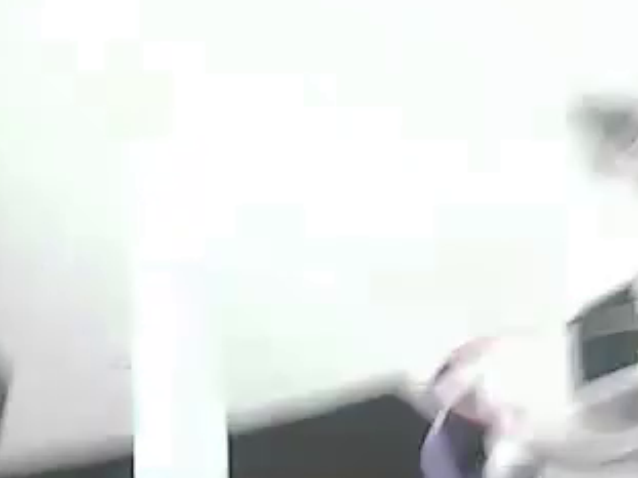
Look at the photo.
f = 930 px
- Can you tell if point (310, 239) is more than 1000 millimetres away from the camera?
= no
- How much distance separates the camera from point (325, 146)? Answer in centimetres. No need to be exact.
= 79
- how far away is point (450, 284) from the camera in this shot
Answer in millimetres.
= 723
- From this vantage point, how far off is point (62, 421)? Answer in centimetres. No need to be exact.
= 109
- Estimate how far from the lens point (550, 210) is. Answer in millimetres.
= 664
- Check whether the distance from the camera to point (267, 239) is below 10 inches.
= no
